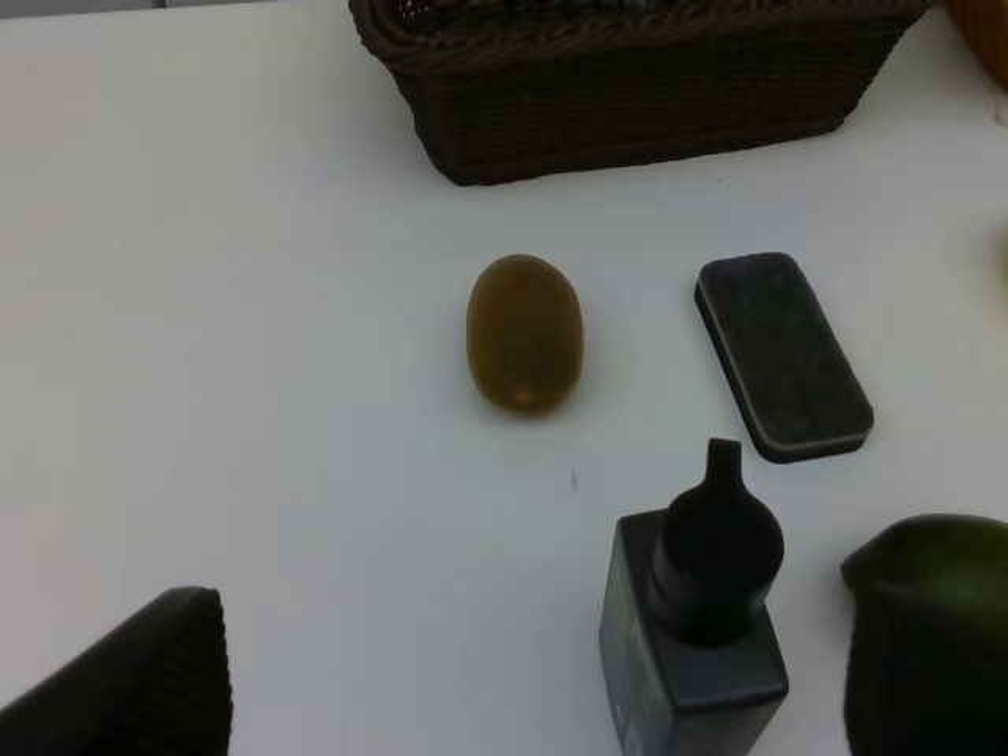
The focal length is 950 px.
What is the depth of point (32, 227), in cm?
51.2
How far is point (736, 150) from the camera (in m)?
0.54
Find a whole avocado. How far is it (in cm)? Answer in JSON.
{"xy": [930, 559], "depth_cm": 35.2}
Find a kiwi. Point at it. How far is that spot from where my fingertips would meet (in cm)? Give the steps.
Where the fingertips would meet: pixel (538, 616), depth ≈ 12.4 cm
Kiwi: pixel (523, 331), depth ≈ 42.6 cm
Forward = object depth − fingertip depth = 42.6 − 12.4 = 30.2 cm
Right of the fingertips ≈ 0.2 cm
Down from the fingertips ≈ -5.3 cm
Total distance = √(forward² + right² + down²) = √(30.2² + 0.2² + (-5.3)²) = 30.7 cm
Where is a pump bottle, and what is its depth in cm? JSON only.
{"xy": [701, 622], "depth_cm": 26.7}
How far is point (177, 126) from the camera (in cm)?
55.5
